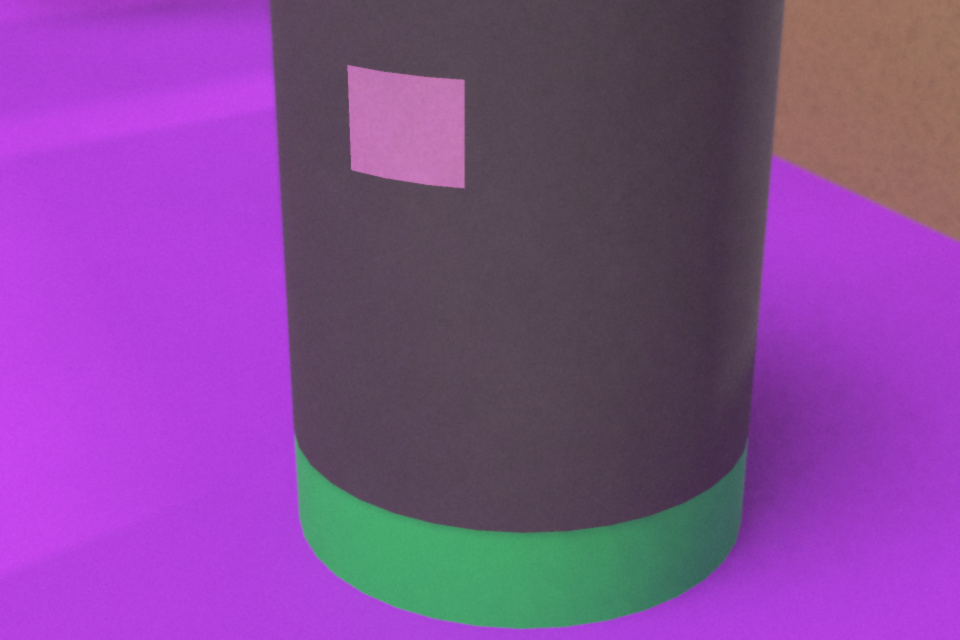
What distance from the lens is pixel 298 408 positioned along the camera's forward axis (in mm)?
208

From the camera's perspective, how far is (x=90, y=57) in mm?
492

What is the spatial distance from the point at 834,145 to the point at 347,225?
8.45 inches

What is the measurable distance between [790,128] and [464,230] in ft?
0.745

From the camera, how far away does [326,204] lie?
0.185 m

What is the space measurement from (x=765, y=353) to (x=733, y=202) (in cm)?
9.7

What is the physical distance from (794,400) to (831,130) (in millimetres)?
129

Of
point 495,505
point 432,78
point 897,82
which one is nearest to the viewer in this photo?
point 432,78

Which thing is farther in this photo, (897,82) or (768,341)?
(897,82)

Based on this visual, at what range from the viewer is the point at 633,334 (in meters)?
0.182

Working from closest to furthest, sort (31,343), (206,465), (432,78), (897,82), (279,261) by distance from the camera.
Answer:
(432,78)
(206,465)
(31,343)
(279,261)
(897,82)

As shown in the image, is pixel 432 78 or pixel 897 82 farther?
pixel 897 82

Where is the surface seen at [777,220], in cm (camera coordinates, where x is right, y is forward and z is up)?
(7.0, 34.5, 2.3)

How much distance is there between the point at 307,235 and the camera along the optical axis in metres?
0.191

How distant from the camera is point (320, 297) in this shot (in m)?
0.192

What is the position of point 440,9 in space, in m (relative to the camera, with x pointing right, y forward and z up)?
(-0.004, 0.165, 0.035)

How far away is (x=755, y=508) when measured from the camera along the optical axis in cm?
22.5

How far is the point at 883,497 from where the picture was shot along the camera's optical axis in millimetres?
228

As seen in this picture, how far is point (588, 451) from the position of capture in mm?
187

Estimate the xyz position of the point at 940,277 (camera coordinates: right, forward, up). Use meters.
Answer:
(0.098, 0.312, 0.009)

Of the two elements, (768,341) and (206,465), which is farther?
(768,341)

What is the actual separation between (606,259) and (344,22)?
0.137 feet

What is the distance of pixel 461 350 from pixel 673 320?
0.088ft
